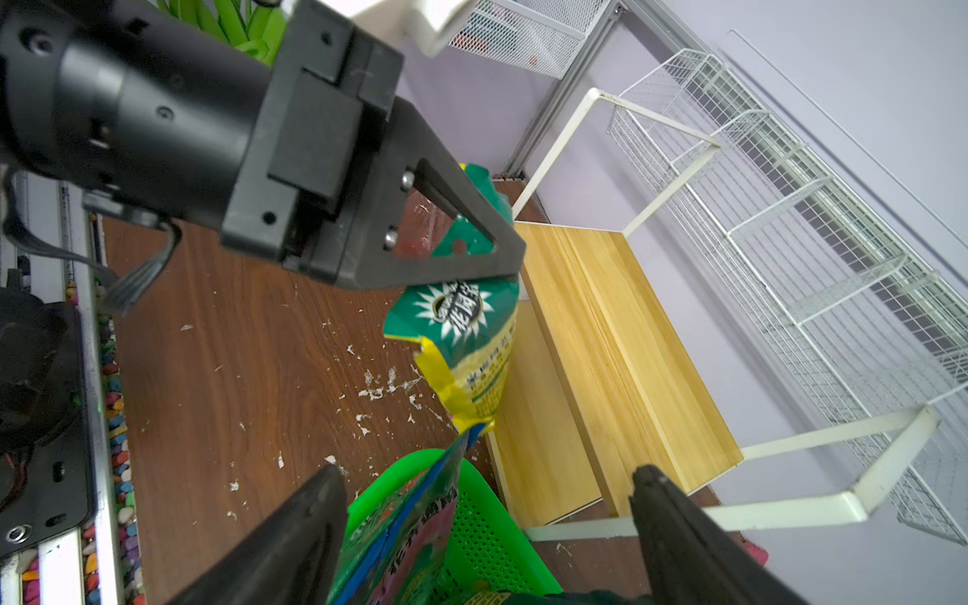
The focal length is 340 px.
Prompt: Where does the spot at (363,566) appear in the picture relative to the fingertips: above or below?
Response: below

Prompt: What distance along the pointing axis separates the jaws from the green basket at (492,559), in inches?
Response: 5 in

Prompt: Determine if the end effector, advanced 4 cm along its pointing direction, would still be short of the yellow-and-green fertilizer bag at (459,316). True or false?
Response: true

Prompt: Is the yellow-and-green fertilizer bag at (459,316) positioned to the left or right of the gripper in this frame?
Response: left

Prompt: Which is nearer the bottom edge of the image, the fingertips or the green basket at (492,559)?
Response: the green basket at (492,559)

